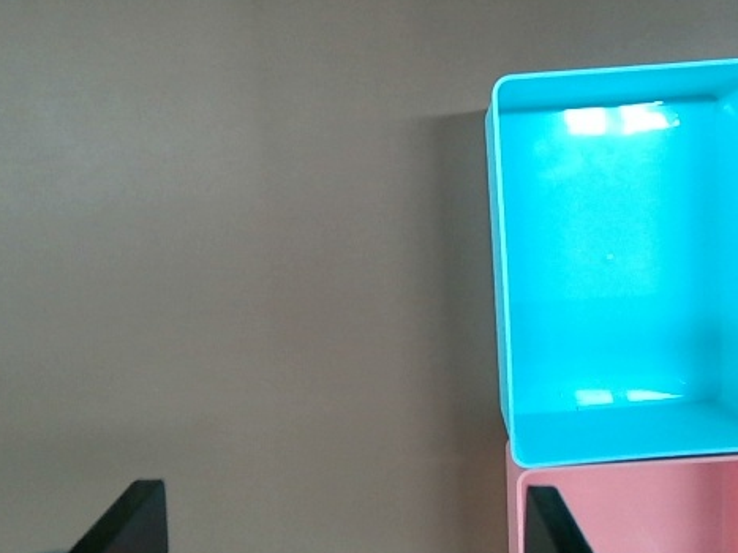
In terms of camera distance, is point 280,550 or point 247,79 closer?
point 247,79

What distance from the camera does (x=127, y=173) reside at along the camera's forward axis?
59.6 cm

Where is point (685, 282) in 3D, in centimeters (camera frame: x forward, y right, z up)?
(58.7, 31.0, -0.5)

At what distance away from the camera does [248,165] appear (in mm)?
591

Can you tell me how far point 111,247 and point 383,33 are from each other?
13.11 inches

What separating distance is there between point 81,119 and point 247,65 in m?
0.168

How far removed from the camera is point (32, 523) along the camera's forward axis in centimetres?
63.8

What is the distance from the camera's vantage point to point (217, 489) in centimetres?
62.7

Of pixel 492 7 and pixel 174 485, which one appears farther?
pixel 174 485

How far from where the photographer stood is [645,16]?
1.842ft

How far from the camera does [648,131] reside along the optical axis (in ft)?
1.885

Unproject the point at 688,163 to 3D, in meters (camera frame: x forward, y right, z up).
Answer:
(0.576, 0.308, 0.109)

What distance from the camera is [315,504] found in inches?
24.59

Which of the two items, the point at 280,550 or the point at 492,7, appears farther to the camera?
the point at 280,550

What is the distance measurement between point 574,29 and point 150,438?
0.575 m

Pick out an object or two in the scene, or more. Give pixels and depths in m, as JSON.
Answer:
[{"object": "blue bin", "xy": [501, 274], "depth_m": 0.497}]

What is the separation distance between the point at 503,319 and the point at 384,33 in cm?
28.8

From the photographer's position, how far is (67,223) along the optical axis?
1.980 ft
